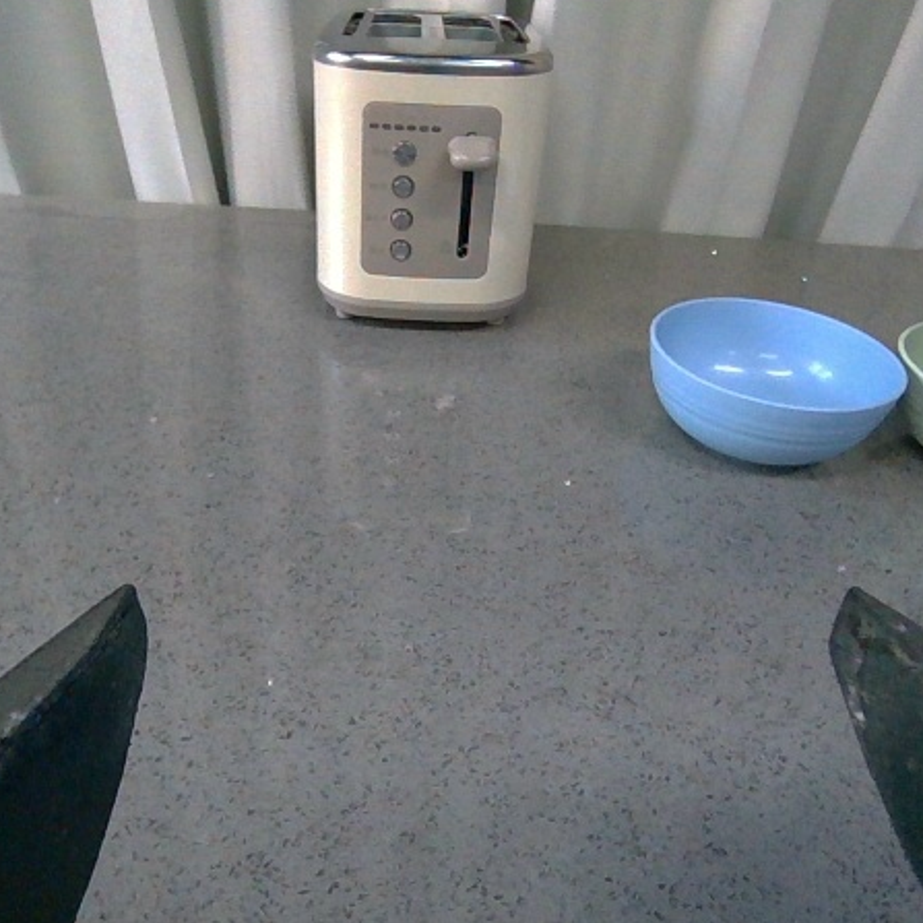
wrist-cam vertical offset from the gripper's centerline to the toaster seen at [430, 100]:
Up: 0.3 centimeters.
